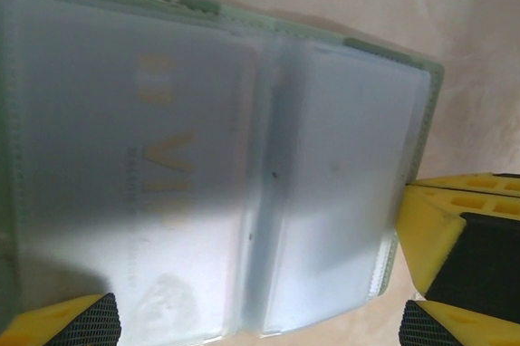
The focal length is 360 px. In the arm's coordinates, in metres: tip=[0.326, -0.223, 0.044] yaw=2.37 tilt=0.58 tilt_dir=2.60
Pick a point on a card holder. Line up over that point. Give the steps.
Card holder: at (336, 192)
Spot straight below the gripper: (220, 274)
Gap right in the image ≈ 0.041 m
Gap up in the image ≈ 0.021 m
Image right, in the arm's axes = (cos(yaw), sin(yaw)) = (cos(2.37), sin(2.37)) = (-0.717, 0.697)
Image up, in the arm's axes = (-sin(yaw), cos(yaw)) = (-0.697, -0.717)
Move = gap right · image right + gap up · image up = 0.041 · (-0.717, 0.697) + 0.021 · (-0.697, -0.717) = (-0.044, 0.014) m
New position = tip + move = (0.326, -0.223) + (-0.044, 0.014) = (0.282, -0.209) m
Length of the move = √((-0.044)² + 0.014²) = 0.046 m
Lined up to begin with (within 0.02 m)? 0.046 ≥ 0.02, so no
